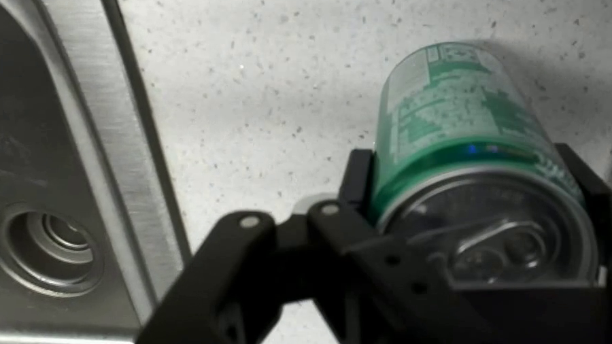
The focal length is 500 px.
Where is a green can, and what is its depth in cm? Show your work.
Location: (478, 196)
Edge pixels: (375, 168), (562, 161)
Size in pixels = sqrt((562 - 375)**2 + (168 - 161)**2) = 187 px
Actual size ~ 5.1 cm
Depth = focal length * actual size / size in pixels = 500 * 5.1 / 187 = 13.6 cm
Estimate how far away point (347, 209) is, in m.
0.121
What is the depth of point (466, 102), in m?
0.149
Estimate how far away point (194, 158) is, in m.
0.259
